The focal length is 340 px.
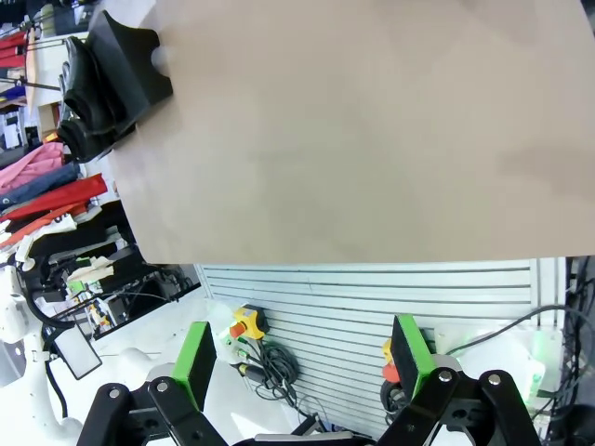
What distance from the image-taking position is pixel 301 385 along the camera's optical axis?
960 mm

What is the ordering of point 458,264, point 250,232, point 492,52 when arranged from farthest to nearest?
point 250,232 → point 458,264 → point 492,52

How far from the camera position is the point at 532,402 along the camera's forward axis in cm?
42.4

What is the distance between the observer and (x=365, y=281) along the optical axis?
654 mm

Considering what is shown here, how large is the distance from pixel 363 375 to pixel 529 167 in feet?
2.123

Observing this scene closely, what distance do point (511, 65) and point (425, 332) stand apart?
492 mm

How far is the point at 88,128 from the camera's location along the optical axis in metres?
0.635

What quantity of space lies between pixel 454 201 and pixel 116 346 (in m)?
1.216

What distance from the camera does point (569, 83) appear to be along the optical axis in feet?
0.720

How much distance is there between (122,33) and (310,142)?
459 mm

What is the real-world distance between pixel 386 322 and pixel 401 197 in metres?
0.356

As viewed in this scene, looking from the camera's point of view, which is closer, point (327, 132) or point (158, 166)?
point (327, 132)

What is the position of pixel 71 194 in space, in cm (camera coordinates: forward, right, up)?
(168.4, -134.0, 20.3)

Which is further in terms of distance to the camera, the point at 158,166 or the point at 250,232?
the point at 158,166

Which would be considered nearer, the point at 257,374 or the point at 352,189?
the point at 352,189

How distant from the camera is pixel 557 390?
16.19 inches

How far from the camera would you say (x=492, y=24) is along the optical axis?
0.810 feet

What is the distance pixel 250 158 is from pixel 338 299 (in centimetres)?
36.6

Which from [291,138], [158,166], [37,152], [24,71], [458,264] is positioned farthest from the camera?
[24,71]

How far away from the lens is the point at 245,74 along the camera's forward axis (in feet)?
1.560

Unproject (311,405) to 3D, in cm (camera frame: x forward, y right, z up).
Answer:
(97.6, 4.6, -56.2)

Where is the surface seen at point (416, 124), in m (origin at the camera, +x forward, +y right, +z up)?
(0.345, 0.130, 0.115)

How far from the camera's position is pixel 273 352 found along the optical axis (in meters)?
0.946
